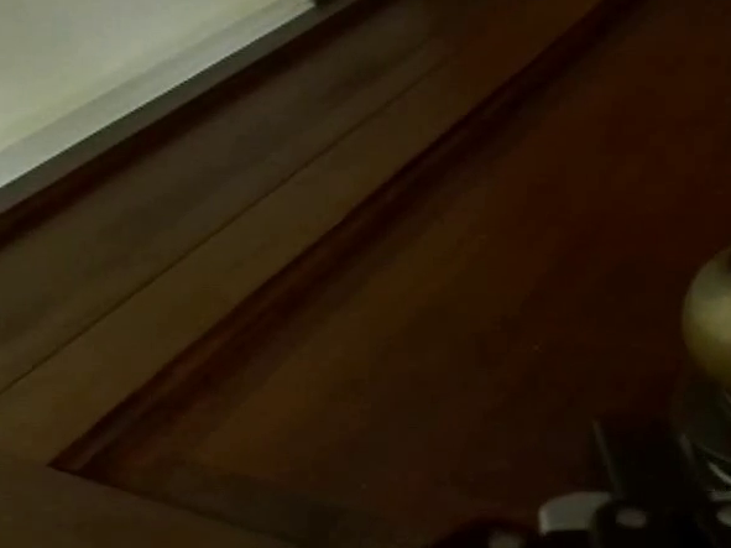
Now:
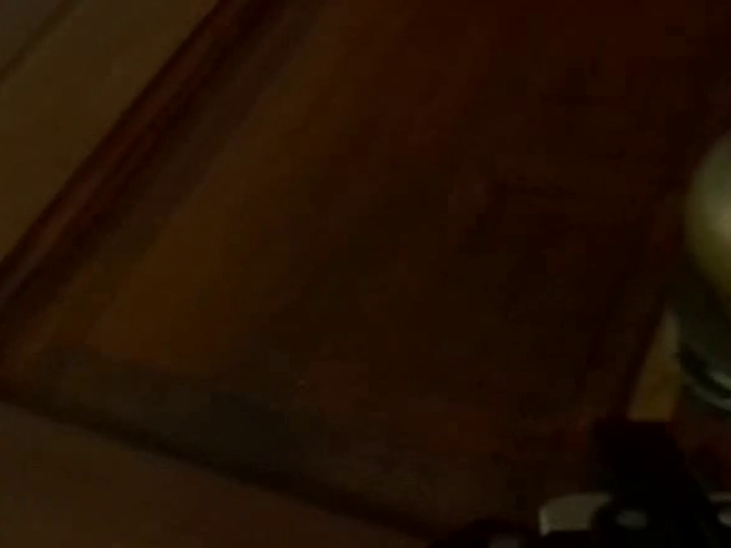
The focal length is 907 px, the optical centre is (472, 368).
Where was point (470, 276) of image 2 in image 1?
[520, 411]
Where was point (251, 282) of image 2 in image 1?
[336, 414]
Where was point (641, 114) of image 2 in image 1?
[679, 296]
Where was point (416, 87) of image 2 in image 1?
[494, 278]
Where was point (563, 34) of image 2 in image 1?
[620, 242]
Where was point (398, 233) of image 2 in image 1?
[465, 379]
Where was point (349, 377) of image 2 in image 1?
[406, 484]
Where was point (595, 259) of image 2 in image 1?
[629, 399]
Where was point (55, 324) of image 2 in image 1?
[169, 442]
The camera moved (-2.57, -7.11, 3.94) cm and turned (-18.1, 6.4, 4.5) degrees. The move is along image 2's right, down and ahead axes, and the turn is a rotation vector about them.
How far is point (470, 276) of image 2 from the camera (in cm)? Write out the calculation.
Same point in image 1: (520, 411)
Lens distortion: small
Corrected for the turn = (520, 411) rotated by (18.1, -6.4, -4.5) degrees = (409, 118)
Disparity in y = 118 - 276 = -158 px
Pixels from centre = 118 - 368 = -250 px
Depth = (focal length · move down - pixels from centre · move ahead) / disparity = (907 · (-7.11) - (-250) · 3.94) / (-158) = (-6448.77 - (-985)) / (-158) = -5463.77 / (-158) = 34.6 cm
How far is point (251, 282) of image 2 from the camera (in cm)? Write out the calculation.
Same point in image 1: (336, 414)
Lens distortion: small
Corrected for the turn = (336, 414) rotated by (18.1, -6.4, -4.5) degrees = (216, 135)
Disparity in y = 135 - 282 = -147 px
Pixels from centre = 135 - 368 = -233 px
Depth = (focal length · move down - pixels from centre · move ahead) / disparity = (907 · (-7.11) - (-233) · 3.94) / (-147) = (-6448.77 - (-918.02)) / (-147) = -5530.75 / (-147) = 37.6 cm
